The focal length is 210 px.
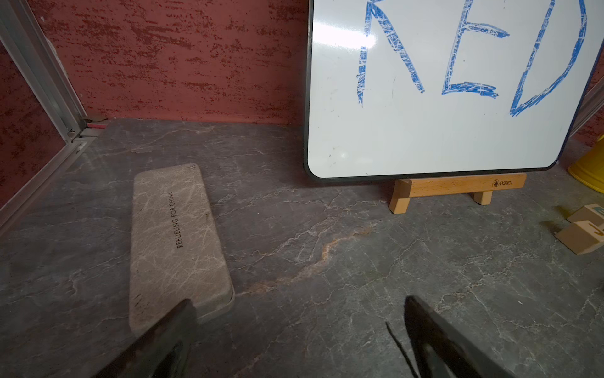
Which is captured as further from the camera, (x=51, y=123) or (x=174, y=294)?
(x=51, y=123)

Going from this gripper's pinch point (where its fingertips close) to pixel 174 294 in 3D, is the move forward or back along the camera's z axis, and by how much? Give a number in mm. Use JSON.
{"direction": "forward", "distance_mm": 55}

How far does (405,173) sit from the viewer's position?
26.1 centimetres

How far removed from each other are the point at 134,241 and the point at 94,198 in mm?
122

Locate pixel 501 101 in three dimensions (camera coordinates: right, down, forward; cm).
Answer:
(25.6, -10.2, 26.8)

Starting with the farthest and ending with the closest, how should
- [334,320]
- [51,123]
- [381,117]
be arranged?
[51,123]
[381,117]
[334,320]

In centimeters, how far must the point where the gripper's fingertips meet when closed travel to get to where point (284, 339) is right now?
9.9

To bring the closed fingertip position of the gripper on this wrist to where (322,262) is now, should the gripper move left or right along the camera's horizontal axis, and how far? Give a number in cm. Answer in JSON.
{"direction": "right", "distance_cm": 2.3}

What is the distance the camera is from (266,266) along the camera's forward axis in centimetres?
21.2

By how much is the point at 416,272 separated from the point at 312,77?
0.713 ft

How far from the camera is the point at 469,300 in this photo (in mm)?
215

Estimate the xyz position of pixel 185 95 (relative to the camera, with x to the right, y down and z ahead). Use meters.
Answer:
(-0.208, -0.158, 0.388)

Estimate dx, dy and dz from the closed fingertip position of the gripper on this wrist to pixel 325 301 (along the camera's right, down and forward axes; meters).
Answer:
(0.023, 0.048, 0.100)

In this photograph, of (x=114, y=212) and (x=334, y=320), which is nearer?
(x=334, y=320)

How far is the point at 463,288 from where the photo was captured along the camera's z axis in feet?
0.73

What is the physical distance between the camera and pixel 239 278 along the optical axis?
0.20 meters

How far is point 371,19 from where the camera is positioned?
199 millimetres

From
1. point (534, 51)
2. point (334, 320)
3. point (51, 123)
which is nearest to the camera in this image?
point (334, 320)

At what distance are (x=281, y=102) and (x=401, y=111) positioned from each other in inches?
9.99

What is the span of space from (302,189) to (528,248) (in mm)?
305

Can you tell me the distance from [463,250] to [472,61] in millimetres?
207

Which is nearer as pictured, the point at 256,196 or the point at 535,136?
the point at 256,196

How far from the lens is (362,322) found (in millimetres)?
187

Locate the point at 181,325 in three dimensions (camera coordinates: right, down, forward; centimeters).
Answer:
(-4.7, 5.1, 8.4)

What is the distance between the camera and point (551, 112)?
0.30 metres

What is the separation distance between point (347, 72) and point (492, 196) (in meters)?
0.33

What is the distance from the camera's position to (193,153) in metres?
0.32
